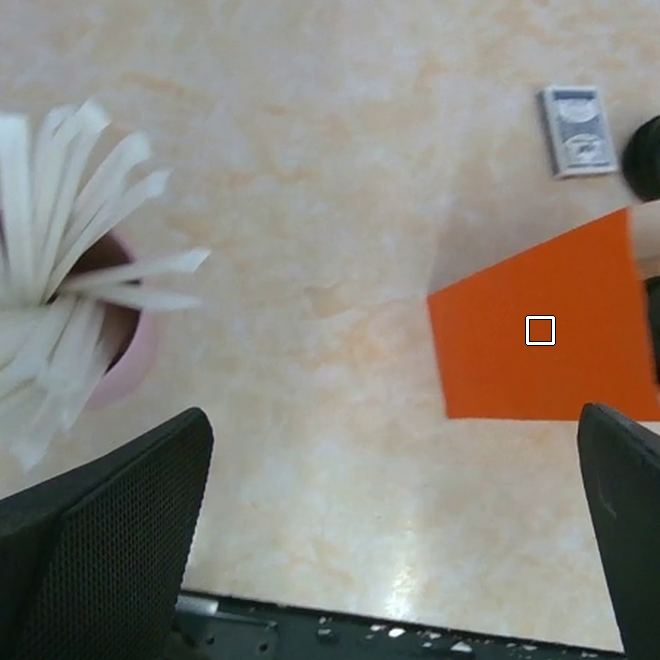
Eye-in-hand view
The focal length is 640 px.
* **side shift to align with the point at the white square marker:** Right 91 millimetres
